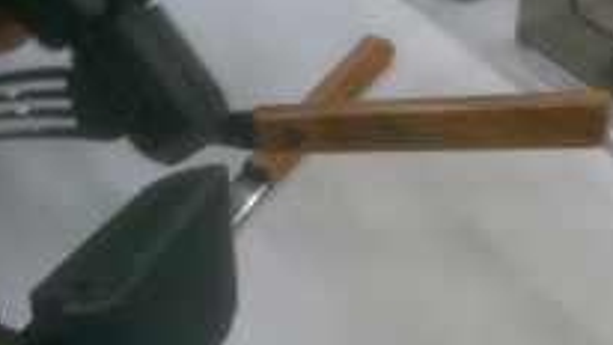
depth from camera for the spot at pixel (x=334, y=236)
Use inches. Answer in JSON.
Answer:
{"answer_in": 9.2}
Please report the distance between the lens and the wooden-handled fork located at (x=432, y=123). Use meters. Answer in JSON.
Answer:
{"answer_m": 0.172}
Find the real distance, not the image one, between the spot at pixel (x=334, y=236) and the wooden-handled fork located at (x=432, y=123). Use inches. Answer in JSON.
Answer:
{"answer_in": 2.9}
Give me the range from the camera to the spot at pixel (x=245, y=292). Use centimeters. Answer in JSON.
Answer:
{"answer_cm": 21.9}
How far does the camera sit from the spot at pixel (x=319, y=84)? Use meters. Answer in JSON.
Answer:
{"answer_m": 0.281}
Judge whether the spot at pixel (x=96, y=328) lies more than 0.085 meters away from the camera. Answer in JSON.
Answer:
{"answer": false}
